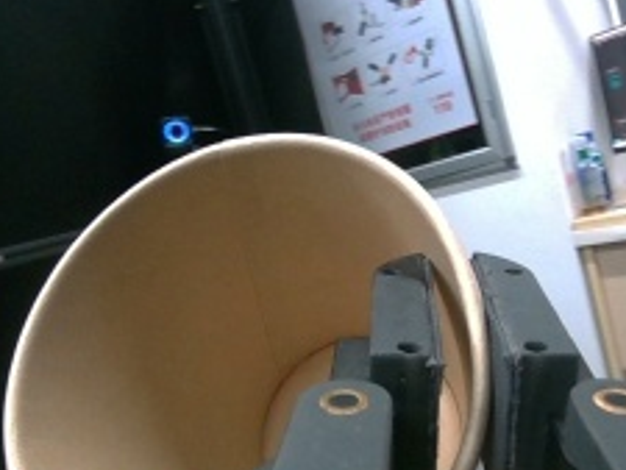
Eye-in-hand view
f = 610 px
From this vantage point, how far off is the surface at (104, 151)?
Looks like 1522 mm.

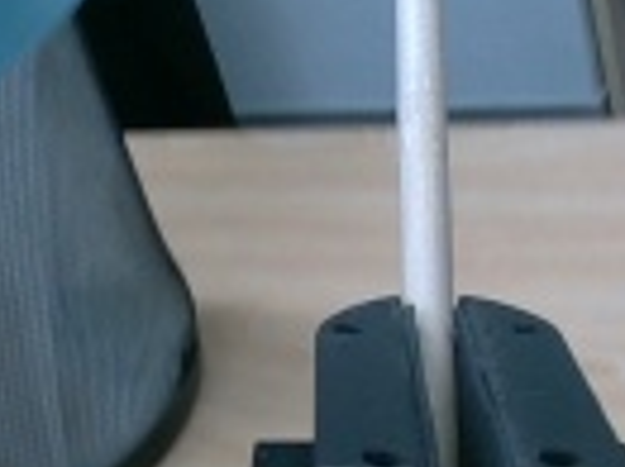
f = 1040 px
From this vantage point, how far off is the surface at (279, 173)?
Looks like 611 mm.

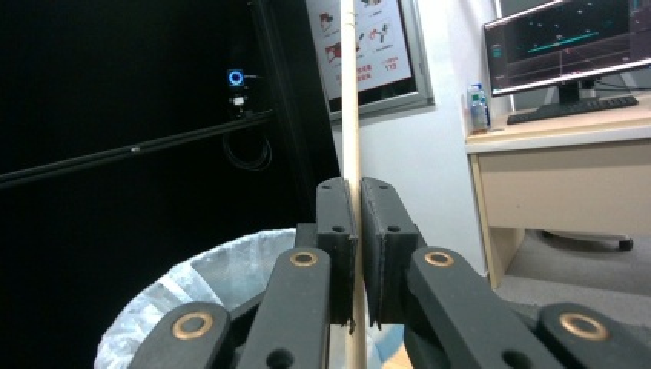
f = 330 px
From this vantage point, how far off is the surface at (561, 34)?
Looks like 1412 mm.

